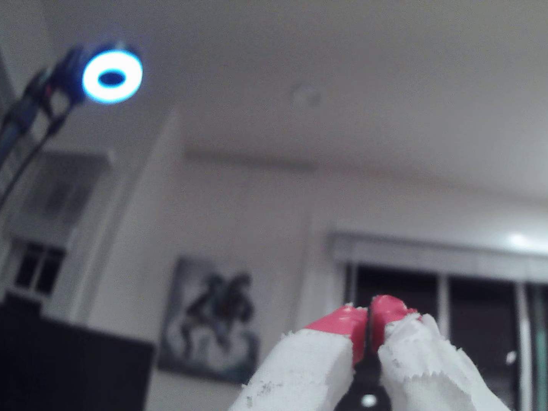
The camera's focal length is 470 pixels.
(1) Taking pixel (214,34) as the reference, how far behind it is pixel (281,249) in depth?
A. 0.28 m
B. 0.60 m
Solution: A. 0.28 m
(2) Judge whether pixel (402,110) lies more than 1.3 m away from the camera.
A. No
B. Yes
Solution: B. Yes
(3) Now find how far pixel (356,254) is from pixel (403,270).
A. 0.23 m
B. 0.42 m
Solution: A. 0.23 m
